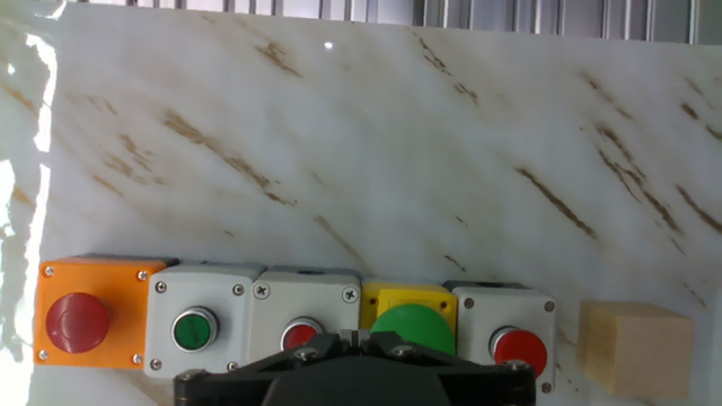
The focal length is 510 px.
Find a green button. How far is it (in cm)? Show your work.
Position in the image: (414, 320)
Edges: (382, 314), (453, 334)
Apparent size = √((453 − 382)² + (334 − 314)²) = 74 px
Real size ≈ 4.9 cm
Distance from the camera = focal length × real size ÷ apparent size = 510 × 4.9 ÷ 74 = 33.8 cm
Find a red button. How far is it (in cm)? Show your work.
Position in the image: (79, 315)
Edges: (78, 293), (78, 352)
Apparent size = 352 − 293 = 59 px
Real size ≈ 3.7 cm
Distance from the camera = focal length × real size ÷ apparent size = 510 × 3.7 ÷ 59 = 32.0 cm
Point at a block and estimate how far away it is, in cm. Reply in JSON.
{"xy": [635, 336], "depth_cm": 37.4}
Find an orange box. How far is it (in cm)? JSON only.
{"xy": [108, 276], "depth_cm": 35.5}
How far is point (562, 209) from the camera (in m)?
0.437
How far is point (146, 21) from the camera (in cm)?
42.1
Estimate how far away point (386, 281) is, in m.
0.406
